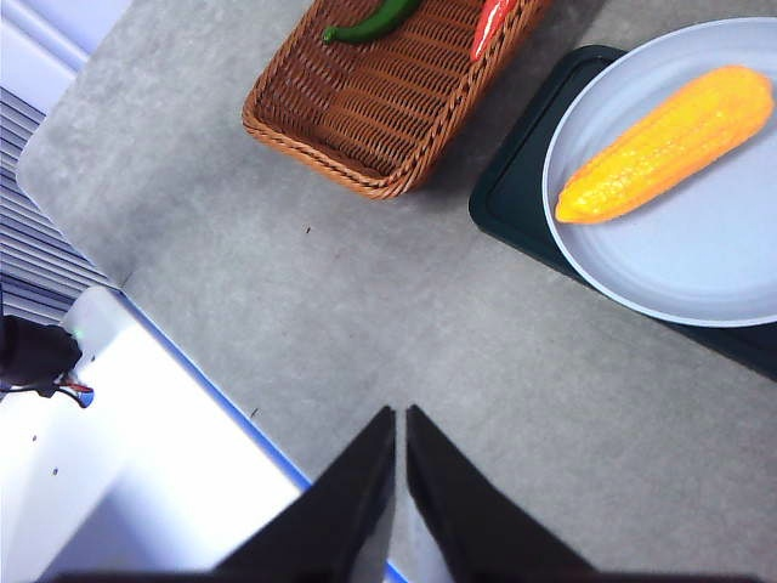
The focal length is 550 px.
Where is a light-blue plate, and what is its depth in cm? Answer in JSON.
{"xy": [688, 258], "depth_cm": 33.1}
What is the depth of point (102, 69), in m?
0.707
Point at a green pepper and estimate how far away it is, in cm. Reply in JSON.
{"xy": [386, 23], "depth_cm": 47.1}
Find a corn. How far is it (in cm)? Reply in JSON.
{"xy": [716, 112], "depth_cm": 30.9}
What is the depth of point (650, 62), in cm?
36.3
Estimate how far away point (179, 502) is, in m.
0.431
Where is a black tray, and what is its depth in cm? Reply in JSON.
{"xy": [505, 201], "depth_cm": 40.0}
